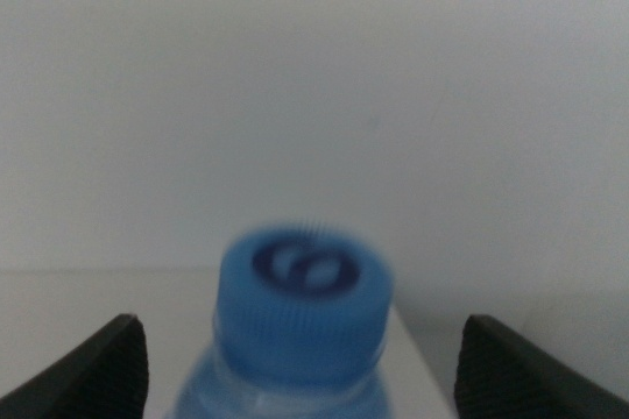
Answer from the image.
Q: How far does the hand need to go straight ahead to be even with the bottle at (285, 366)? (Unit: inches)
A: 5.5
